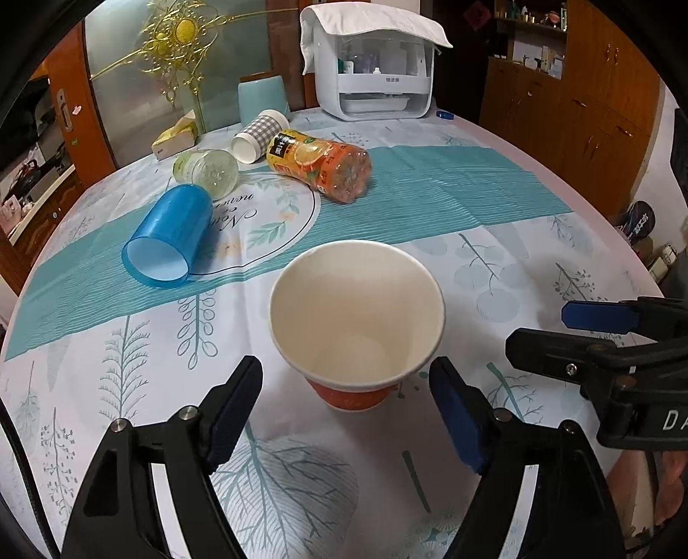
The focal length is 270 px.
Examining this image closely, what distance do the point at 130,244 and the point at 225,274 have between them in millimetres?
94

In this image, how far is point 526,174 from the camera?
35.8cm

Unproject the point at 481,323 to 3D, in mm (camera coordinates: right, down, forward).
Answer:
(105, 24, 180)

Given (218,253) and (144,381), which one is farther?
(218,253)

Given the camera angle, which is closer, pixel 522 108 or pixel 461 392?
pixel 461 392

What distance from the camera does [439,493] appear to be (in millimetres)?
110

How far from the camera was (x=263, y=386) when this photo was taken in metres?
0.155

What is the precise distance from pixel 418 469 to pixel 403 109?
2.190 ft

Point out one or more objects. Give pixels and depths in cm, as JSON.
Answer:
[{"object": "round tabletop", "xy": [507, 241], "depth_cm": 24.0}, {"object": "white countertop appliance", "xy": [374, 86], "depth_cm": 42.0}]

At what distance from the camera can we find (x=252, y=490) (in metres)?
0.112

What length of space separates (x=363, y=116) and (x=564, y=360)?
590 millimetres

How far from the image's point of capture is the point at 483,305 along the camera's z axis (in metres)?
0.190

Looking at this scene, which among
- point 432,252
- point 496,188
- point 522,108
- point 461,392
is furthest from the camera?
point 522,108

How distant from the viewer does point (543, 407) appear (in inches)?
5.25

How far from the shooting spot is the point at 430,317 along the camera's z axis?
104 mm

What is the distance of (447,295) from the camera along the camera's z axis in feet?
0.647

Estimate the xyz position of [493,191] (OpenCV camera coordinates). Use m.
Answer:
(0.210, -0.139, 0.305)

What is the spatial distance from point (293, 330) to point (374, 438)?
80mm
